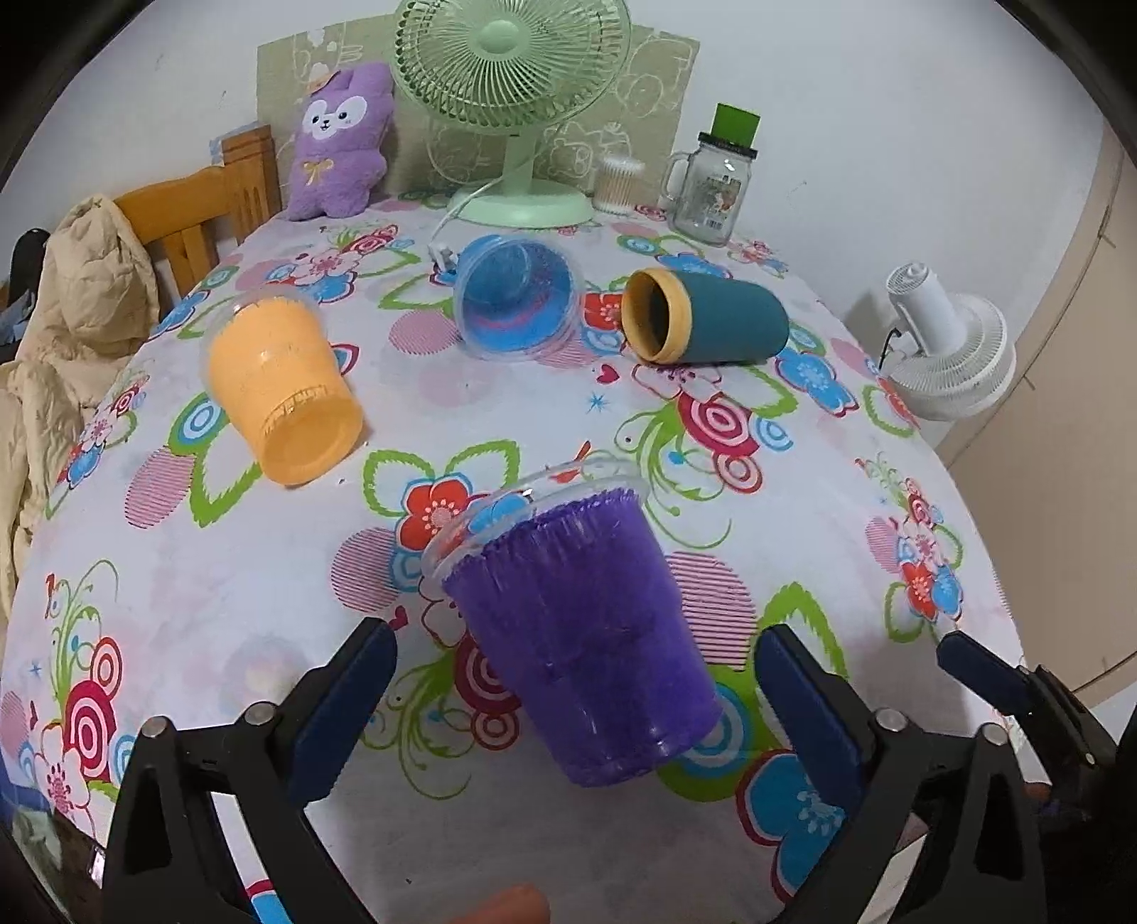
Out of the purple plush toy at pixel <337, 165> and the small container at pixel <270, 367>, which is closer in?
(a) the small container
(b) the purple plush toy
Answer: (a) the small container
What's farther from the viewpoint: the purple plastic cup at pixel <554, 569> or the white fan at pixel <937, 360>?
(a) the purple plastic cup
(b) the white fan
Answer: (b) the white fan
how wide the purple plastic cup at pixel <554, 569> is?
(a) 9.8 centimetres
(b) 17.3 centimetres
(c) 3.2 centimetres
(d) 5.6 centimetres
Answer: (d) 5.6 centimetres
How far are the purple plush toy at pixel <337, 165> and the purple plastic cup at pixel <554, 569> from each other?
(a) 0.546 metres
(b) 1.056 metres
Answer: (a) 0.546 metres
